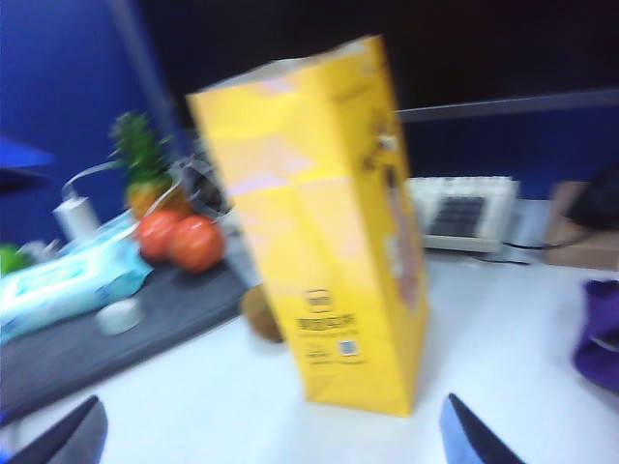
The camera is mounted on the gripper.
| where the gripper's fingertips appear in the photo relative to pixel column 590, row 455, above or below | Above. |
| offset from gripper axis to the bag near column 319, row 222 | 0.8 centimetres to the right; 7.0 centimetres down. |
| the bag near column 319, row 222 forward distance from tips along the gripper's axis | 19.5 centimetres. |
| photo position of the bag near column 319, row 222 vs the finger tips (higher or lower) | Higher. |
